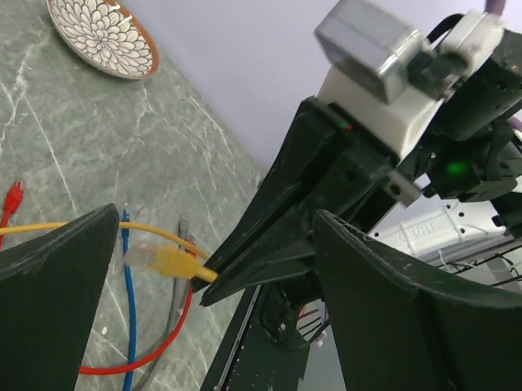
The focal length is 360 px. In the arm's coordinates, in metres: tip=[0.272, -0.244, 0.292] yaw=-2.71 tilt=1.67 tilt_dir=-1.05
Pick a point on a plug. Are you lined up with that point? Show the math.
Plug: pixel (169, 262)
Going straight down, the gripper lands at: (167, 249)
Offset right in the image ≈ 0.004 m
Offset up in the image ≈ -0.003 m
Image right, in the arm's axes = (cos(yaw), sin(yaw)) = (cos(-2.71), sin(-2.71)) = (-0.908, -0.418)
Image up, in the arm's axes = (-sin(yaw), cos(yaw)) = (0.418, -0.908)
Move = offset right × image right + offset up × image up = 0.004 × (-0.908, -0.418) + (-0.003) × (0.418, -0.908) = (-0.005, 0.001) m
Target = tip + move = (0.272, -0.244) + (-0.005, 0.001) = (0.267, -0.243) m
Distance to move = √((-0.005)² + 0.001²) = 0.005 m
Lined up (within 0.02 m)? 0.005 < 0.02, so yes
